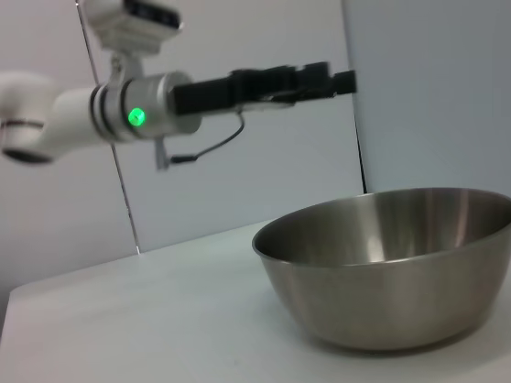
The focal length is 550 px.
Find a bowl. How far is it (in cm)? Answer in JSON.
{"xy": [392, 265], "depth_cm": 38.9}
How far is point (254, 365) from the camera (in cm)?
47.2
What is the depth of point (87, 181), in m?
0.83
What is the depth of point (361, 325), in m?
0.42
